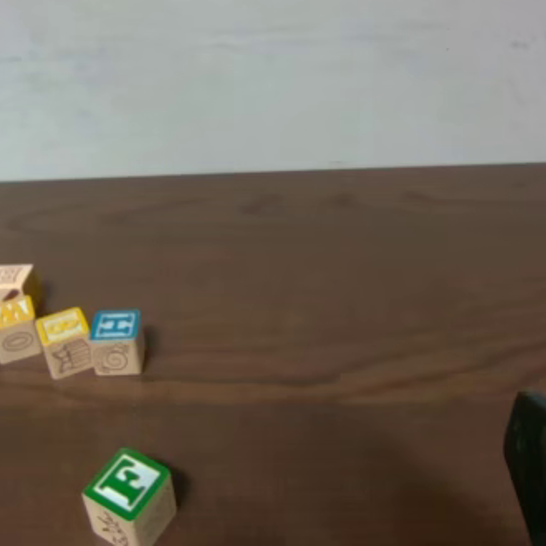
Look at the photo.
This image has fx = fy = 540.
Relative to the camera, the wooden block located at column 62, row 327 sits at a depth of 34.1 centimetres.
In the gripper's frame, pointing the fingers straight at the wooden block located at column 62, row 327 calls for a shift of 10.7 centimetres to the left and 11.8 centimetres down.
